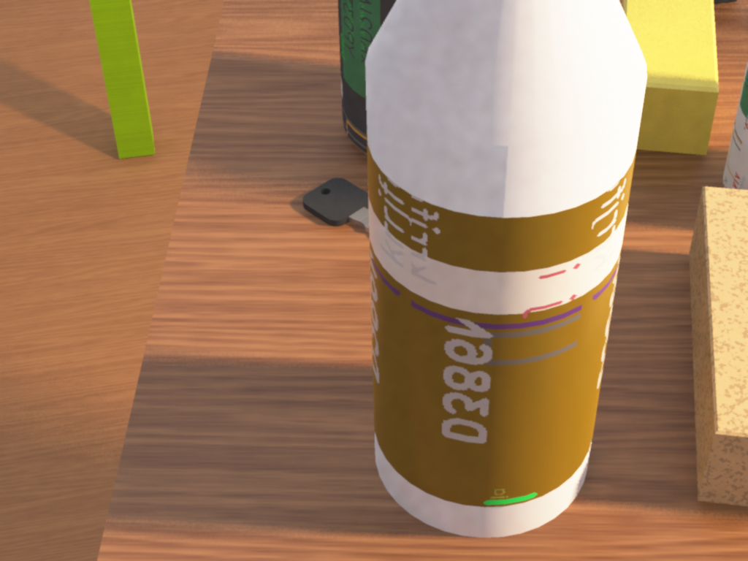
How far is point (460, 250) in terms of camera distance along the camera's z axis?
0.304 metres

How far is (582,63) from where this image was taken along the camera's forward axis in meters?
0.280

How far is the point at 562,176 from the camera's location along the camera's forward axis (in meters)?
0.289

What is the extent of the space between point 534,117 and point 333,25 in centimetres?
33.4

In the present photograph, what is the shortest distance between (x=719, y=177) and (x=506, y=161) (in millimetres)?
248

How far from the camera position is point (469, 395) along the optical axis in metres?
0.337

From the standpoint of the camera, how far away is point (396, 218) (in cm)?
31.2

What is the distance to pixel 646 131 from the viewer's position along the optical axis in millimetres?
512

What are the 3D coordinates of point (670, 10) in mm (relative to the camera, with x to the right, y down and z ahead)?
(127, -115, 539)

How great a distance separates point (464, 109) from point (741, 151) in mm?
226

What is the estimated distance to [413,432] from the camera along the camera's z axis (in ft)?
1.177

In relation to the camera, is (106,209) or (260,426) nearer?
(260,426)

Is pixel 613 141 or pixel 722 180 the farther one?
pixel 722 180

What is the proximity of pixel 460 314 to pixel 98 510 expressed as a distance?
1069mm

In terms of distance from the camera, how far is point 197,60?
1.953m

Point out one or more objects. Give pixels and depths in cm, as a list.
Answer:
- block [676, 73]: 50.3 cm

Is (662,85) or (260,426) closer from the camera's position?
(260,426)

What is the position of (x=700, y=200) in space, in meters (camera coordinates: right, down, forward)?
(0.117, -0.029, 0.451)
